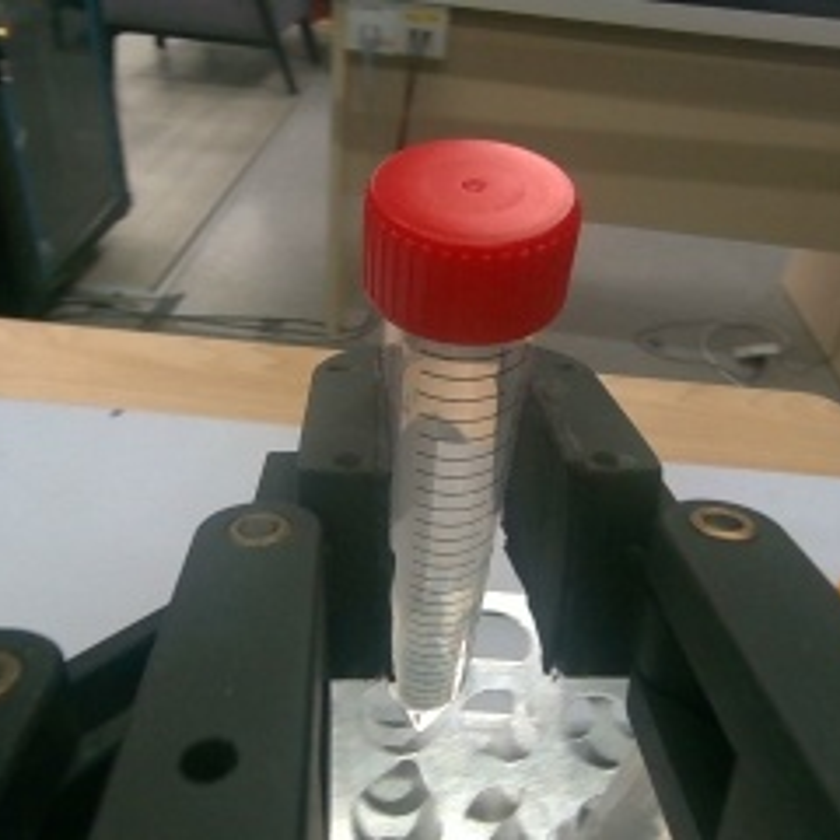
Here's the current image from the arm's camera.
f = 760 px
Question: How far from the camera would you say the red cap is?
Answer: 6.8 centimetres.

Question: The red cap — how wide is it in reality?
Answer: 1.9 centimetres.

